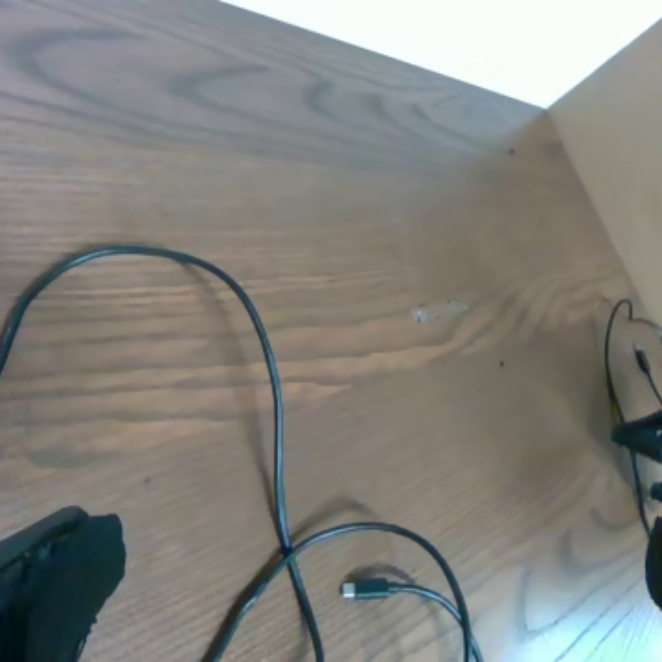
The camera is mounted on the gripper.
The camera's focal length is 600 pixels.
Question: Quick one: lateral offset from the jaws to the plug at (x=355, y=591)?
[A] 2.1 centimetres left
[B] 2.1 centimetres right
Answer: [A] 2.1 centimetres left

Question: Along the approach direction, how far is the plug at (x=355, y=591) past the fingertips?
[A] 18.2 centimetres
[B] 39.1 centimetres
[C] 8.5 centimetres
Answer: [A] 18.2 centimetres

